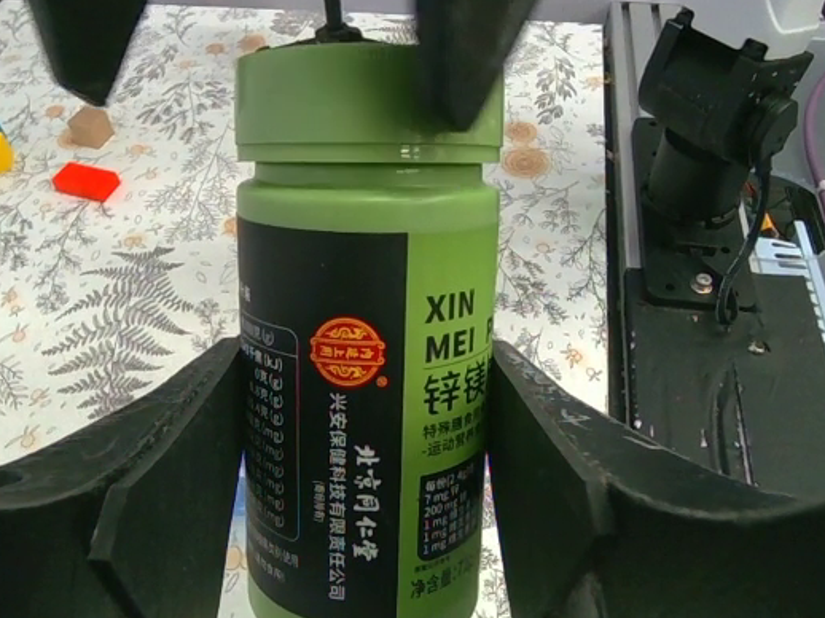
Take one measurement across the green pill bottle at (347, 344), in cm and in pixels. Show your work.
True size ~ 4.4 cm
Opposite edges: (242, 344), (489, 344)
Size in the image = 489 - 242 = 247 px
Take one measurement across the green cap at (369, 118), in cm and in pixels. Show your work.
True size ~ 1.8 cm
Opposite edges: (369, 42), (369, 163)
Size in the image = 163 - 42 = 121 px
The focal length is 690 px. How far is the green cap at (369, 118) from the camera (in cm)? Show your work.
Depth = focal length * true size / size in the image = 690 * 1.8 / 121 = 10.3 cm
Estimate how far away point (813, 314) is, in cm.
44.4
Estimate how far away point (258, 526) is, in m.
0.129
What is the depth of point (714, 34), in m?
0.395
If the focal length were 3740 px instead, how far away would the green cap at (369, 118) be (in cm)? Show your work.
Depth = focal length * true size / size in the image = 3740 * 1.8 / 121 = 55.6 cm
